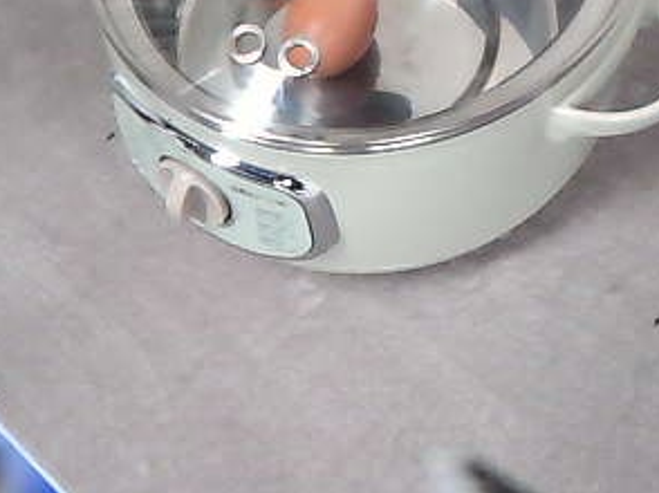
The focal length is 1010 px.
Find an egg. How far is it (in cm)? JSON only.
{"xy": [330, 16], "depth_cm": 46.0}
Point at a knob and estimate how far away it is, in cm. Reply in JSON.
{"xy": [191, 200], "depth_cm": 43.7}
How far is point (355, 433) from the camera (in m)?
0.478
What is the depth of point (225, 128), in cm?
40.0
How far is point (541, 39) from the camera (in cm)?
49.4
